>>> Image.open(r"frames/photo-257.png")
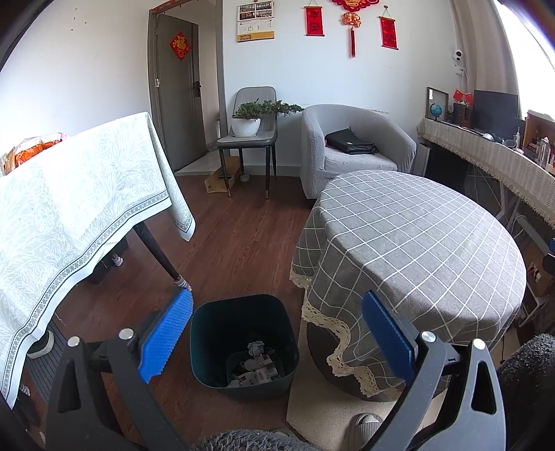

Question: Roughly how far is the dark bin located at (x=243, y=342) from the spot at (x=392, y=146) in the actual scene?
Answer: Just about 1.37 m.

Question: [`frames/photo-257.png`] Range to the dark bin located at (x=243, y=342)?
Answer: Close to 0.61 m.

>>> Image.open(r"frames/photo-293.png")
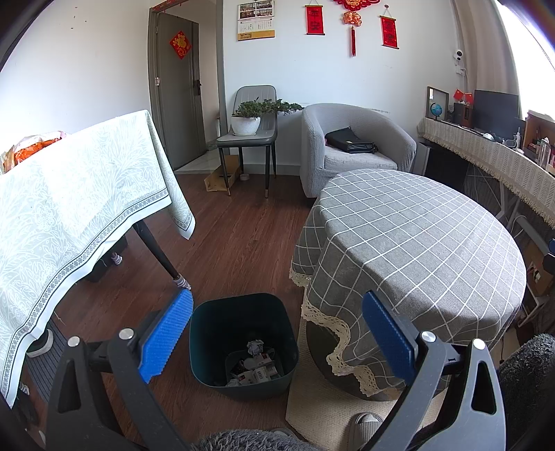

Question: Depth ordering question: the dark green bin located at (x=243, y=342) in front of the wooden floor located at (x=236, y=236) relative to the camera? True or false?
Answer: true

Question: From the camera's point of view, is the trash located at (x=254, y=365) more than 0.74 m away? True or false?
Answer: false

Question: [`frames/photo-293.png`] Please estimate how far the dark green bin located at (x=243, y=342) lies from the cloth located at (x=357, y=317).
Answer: The distance is about 0.47 m.

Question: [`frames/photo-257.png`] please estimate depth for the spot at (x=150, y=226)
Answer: It's roughly 1.30 m from the lens.

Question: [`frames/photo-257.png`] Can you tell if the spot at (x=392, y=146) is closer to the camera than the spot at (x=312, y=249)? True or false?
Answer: false

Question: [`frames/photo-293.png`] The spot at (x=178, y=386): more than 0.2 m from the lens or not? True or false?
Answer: true

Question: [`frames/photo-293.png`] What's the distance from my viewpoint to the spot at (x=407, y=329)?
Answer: About 0.07 m.

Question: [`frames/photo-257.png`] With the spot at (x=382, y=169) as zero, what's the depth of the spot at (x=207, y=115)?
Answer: Just about 1.40 m.

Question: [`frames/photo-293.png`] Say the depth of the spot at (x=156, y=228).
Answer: Its depth is about 1.25 m.

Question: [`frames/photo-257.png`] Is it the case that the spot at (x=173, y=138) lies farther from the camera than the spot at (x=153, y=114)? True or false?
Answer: true

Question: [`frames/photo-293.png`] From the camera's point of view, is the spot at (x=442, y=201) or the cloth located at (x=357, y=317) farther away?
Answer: I'd go with the spot at (x=442, y=201).

